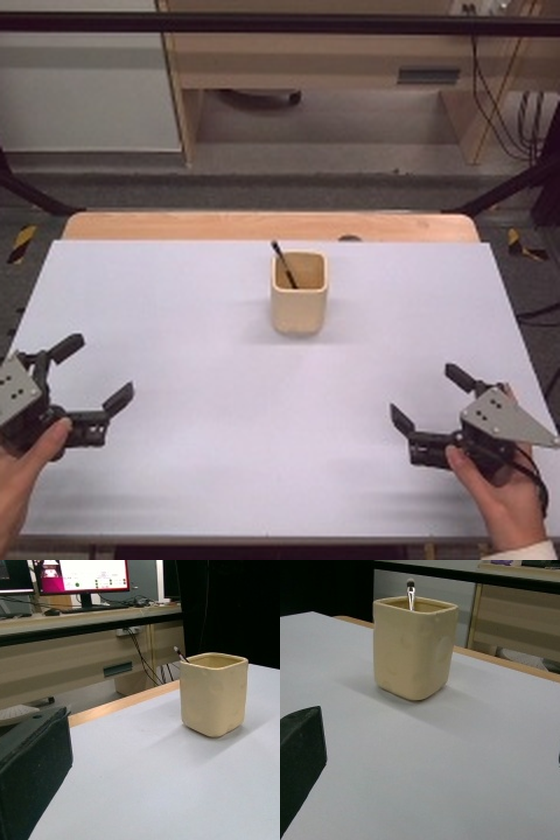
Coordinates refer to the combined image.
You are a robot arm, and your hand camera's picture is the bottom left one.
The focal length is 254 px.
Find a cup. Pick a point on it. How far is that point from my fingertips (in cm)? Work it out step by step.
Where the fingertips would meet: at (186, 716), depth ≈ 11.4 cm
Cup: at (214, 693), depth ≈ 34.2 cm
Forward = object depth - fingertip depth = 34.2 - 11.4 = 22.8 cm
Right of the fingertips ≈ 5.7 cm
Down from the fingertips ≈ -1.6 cm
Distance = √(forward² + right² + down²) = √(22.8² + 5.7² + (-1.6)²) = 23.6 cm
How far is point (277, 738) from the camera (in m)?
0.37
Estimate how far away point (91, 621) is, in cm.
140.6
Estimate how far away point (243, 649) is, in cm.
143.2
